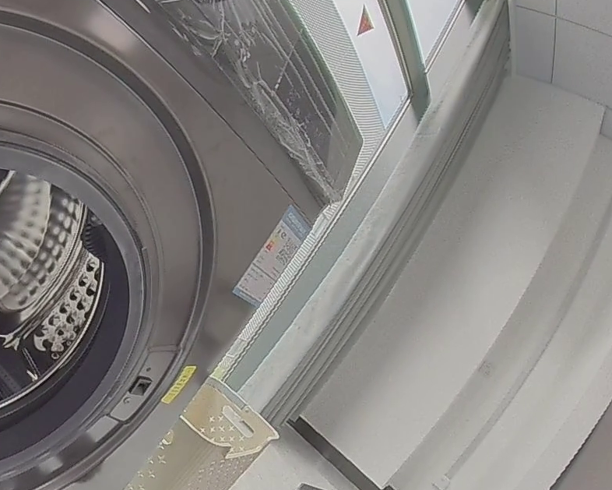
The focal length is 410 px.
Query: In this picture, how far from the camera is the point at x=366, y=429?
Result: 2339 mm.
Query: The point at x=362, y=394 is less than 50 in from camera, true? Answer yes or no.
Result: No.
